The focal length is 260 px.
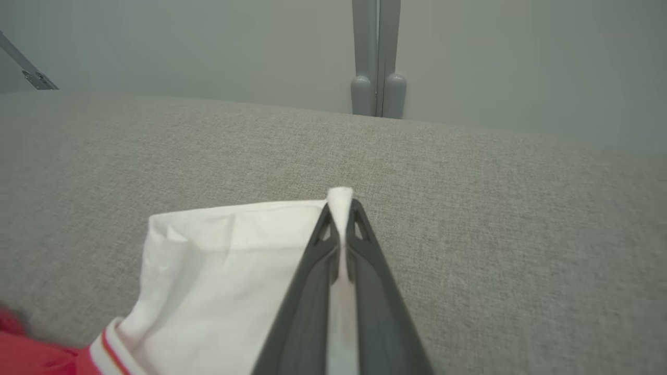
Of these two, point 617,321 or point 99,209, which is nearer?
point 617,321

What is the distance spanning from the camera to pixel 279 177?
17.3 centimetres

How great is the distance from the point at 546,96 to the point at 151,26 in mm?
724

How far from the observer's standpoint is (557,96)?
397 mm

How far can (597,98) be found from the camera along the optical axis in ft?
1.241

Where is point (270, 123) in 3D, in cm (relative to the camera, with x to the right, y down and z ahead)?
(-5.3, -5.2, 21.5)

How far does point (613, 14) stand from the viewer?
29.7 cm

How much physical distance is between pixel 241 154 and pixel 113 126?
0.135m

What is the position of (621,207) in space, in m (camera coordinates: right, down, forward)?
(0.174, 0.013, 0.147)

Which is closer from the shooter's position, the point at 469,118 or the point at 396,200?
the point at 396,200

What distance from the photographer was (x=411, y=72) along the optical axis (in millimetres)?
444

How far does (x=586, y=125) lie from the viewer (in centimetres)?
41.5

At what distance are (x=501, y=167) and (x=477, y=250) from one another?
0.230 feet

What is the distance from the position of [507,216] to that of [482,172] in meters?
0.036

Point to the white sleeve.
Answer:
[218, 260]

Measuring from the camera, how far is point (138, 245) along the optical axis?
0.147 meters

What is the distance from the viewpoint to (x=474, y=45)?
1.245 ft

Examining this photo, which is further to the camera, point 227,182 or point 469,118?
point 469,118
